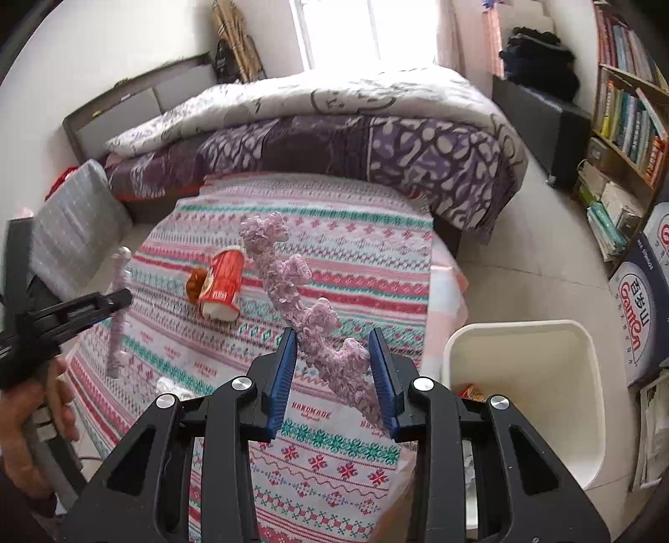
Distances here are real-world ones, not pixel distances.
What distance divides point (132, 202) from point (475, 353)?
1541 millimetres

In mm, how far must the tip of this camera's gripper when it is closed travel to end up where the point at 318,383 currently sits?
142

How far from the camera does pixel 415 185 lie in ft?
1.588

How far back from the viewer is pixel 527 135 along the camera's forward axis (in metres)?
1.000

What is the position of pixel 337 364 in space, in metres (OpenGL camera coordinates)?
(0.001, -0.045, -0.122)

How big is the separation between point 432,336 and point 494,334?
0.078 metres

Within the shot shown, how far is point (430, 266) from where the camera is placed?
1.062 feet

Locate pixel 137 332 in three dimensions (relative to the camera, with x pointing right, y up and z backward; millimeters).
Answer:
(-321, -97, -322)

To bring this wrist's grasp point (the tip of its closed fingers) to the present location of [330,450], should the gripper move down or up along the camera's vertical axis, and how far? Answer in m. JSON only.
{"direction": "down", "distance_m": 0.129}

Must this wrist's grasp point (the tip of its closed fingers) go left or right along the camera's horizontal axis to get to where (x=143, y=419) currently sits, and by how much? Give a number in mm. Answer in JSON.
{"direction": "left", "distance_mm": 57}

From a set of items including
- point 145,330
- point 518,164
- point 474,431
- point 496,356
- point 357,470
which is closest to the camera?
point 474,431

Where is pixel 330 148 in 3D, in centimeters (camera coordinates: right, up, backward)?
(-0.9, 27.0, -51.3)

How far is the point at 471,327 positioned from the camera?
25.4 centimetres

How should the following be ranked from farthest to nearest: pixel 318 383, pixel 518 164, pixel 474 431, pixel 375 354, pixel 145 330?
pixel 518 164
pixel 145 330
pixel 318 383
pixel 375 354
pixel 474 431

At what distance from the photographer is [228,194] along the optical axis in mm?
513

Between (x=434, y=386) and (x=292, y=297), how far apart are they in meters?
0.084

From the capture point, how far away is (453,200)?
17.65 inches

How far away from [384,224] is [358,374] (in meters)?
0.298

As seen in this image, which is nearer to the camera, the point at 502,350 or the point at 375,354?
the point at 375,354

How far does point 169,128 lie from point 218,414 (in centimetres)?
116.7

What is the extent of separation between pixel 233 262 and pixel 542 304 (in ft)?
2.350

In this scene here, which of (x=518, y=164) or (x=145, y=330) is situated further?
(x=518, y=164)

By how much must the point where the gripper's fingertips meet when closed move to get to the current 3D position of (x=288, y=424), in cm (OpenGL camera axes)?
(-4.7, -11.4, -9.3)

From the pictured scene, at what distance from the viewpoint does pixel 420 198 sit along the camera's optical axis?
19.15 inches

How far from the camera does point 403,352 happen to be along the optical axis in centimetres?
25.2

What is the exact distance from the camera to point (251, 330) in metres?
0.302

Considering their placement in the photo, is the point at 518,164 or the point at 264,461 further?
the point at 518,164
